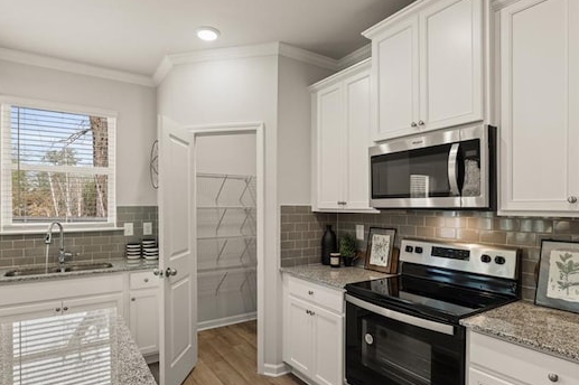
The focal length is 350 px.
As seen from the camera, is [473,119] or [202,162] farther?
[202,162]

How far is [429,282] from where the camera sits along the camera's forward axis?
233 centimetres

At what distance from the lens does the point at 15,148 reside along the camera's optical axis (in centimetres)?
306

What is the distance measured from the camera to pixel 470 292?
210cm

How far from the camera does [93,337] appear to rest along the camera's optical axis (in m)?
1.26

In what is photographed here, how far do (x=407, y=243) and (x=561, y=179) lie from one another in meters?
1.09

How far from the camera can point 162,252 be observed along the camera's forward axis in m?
2.43

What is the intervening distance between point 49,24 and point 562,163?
10.9 ft

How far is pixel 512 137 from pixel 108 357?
198 cm

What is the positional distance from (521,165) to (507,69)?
48 cm

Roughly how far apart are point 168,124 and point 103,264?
1555 millimetres

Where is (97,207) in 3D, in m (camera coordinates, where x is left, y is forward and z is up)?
(1.88, 3.41, -0.15)

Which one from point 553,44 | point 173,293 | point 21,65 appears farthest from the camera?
point 21,65

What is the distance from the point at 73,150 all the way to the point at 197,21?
5.86ft

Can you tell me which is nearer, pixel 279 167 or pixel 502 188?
pixel 502 188

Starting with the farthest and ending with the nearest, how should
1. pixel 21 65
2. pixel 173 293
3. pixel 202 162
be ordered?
pixel 202 162 → pixel 21 65 → pixel 173 293

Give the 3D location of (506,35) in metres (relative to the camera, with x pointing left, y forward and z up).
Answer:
(-1.07, 1.80, 0.78)

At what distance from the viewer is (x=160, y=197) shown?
7.91ft

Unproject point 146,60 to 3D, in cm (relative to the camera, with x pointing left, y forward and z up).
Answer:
(131, 325, 120)

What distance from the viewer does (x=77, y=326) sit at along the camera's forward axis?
1.37 m

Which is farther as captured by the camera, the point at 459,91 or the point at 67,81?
the point at 67,81

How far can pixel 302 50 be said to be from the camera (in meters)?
3.03

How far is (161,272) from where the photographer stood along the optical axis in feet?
7.94
